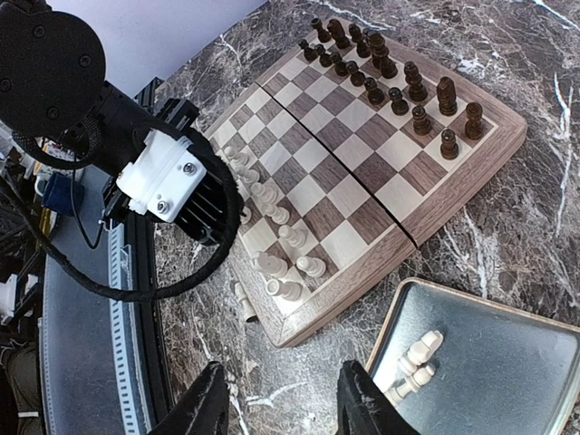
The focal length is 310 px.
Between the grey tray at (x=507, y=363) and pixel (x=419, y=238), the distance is 12.3 centimeters.
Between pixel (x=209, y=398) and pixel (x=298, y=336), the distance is 18.3 centimeters.
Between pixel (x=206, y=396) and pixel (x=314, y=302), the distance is 18.0 centimeters.
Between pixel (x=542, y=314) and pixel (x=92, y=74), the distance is 31.6 centimeters.
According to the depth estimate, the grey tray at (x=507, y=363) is 17.1 centimeters from the camera.
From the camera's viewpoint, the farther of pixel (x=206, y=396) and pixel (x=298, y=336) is pixel (x=298, y=336).
